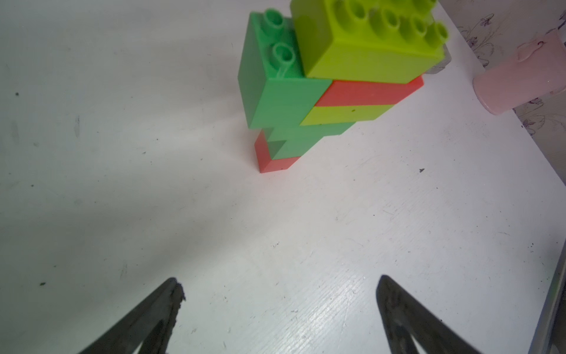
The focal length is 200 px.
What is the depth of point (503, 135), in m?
0.412
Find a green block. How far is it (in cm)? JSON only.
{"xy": [378, 41], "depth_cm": 7.3}
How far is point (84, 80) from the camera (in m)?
0.178
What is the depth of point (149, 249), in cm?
16.0
